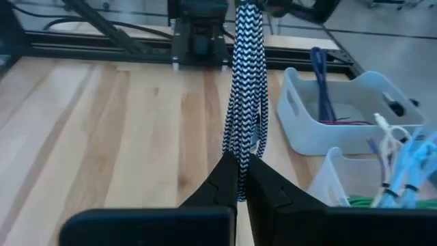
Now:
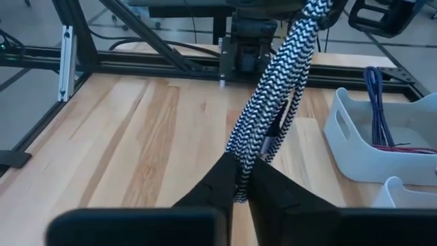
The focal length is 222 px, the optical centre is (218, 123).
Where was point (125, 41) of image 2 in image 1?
[62, 20]
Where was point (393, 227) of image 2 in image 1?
on the gripper
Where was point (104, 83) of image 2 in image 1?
[37, 68]
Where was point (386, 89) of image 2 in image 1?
[330, 69]
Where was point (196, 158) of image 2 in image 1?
[150, 145]
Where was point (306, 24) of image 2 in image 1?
moved
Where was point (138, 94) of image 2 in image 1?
[82, 80]
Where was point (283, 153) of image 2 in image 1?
hidden
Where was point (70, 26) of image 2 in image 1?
out of view
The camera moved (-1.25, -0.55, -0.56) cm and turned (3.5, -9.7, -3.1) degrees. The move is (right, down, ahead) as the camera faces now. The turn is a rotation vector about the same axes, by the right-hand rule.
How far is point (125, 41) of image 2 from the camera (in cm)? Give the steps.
In image 1: (62, 20)
Lens distortion: small
Corrected for the turn = (62, 20) rotated by (-3.5, 9.7, 3.1) degrees = (120, 38)
Parallax in x = 120 - 125 = -5 px, too small to triangulate
Depth by eye ≈ 60.6 cm
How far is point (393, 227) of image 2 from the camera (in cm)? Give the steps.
In image 1: it moves with the camera, so can't triangulate
Depth by eye ≈ 3.6 cm
